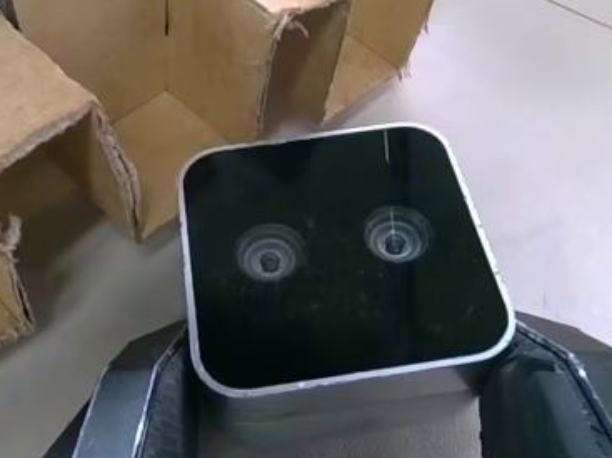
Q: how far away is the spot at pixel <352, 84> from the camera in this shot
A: 146 mm.
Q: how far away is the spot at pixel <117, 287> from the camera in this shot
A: 110 mm.
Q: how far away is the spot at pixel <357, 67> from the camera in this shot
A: 150 mm.
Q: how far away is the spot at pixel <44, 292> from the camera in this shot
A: 109 mm.
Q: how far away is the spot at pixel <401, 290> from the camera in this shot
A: 91 mm.
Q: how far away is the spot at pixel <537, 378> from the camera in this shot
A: 77 mm.
